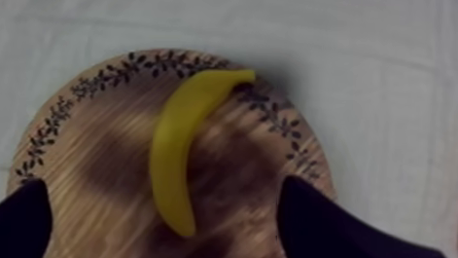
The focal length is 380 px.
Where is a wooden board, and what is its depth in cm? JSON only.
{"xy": [89, 177], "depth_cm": 33.8}
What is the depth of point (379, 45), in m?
0.325
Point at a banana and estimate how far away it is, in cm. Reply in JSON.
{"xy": [183, 147], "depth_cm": 29.9}
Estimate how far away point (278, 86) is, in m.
0.331
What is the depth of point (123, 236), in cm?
32.6
